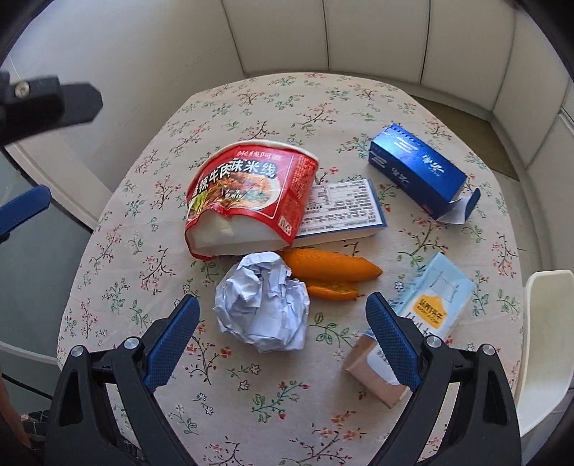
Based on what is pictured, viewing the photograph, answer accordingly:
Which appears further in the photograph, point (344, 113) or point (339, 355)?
point (344, 113)

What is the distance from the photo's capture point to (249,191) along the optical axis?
155 millimetres

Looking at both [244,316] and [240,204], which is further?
[240,204]

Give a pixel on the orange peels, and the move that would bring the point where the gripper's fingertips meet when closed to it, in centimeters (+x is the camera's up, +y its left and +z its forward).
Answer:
[330, 269], offset (1.1, -3.6, 4.0)

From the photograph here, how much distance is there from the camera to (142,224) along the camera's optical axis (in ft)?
0.818

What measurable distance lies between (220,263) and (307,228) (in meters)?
0.091

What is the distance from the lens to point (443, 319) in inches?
4.84

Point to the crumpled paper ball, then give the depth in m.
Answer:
[263,305], 0.133 m

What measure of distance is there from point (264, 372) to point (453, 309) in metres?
0.159

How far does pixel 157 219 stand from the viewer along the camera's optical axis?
250 millimetres

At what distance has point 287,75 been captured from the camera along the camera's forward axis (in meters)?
0.352

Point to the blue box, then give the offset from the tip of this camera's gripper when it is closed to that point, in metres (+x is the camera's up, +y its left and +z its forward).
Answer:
(418, 172), offset (0.098, -0.127, 0.046)

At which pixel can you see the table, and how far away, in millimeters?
(358, 405), 133 millimeters

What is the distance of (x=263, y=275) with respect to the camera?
130 millimetres

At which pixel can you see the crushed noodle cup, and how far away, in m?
(248, 193), 0.154 m

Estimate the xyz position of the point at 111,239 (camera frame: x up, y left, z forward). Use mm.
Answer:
(-4, 251, 252)

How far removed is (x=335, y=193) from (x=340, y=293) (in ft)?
0.312

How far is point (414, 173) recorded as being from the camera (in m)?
0.177

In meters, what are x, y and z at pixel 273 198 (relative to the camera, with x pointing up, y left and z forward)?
(0.028, 0.007, 0.157)

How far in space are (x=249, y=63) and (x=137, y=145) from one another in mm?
679

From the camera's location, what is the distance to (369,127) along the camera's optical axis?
26.3 cm

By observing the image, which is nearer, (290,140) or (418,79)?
(290,140)
